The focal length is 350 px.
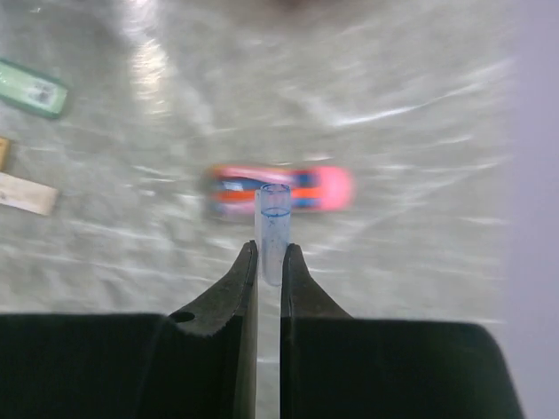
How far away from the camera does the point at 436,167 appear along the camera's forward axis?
41.3 cm

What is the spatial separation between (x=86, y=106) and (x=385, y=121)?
0.281 meters

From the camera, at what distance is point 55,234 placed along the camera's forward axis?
0.260 metres

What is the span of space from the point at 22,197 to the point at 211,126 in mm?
145

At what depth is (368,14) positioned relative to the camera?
1.122 ft

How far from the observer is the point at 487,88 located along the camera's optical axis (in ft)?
1.409

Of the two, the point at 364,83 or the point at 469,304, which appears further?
the point at 469,304

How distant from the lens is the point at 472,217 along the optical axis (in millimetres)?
455

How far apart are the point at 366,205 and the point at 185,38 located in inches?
9.30

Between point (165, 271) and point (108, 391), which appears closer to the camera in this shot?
point (108, 391)

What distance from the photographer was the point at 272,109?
316 millimetres

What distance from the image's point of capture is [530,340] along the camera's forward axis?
1.553ft

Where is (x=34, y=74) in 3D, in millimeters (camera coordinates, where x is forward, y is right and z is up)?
(232, -163, 90)

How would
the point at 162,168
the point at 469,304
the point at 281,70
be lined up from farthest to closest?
the point at 469,304, the point at 281,70, the point at 162,168

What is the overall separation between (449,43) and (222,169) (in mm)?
310

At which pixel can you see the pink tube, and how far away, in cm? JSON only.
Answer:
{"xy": [332, 188], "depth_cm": 30.8}

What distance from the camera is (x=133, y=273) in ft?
0.943

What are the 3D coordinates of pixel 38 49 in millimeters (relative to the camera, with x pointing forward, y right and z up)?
(239, -165, 110)

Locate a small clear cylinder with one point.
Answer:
[274,224]
